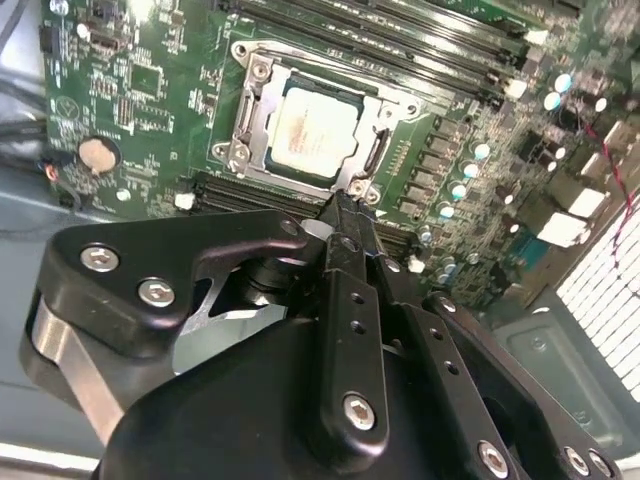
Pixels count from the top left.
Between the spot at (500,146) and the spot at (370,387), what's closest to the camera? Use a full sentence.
For the spot at (500,146) versus the spot at (370,387), closer to the camera is the spot at (370,387).
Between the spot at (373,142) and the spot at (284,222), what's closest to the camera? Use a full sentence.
For the spot at (373,142) versus the spot at (284,222), closer to the camera is the spot at (284,222).
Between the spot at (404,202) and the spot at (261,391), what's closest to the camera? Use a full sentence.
For the spot at (404,202) versus the spot at (261,391), closer to the camera is the spot at (261,391).
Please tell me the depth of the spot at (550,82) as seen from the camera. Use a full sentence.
From the viewpoint of this photo, the spot at (550,82) is 20 centimeters away.
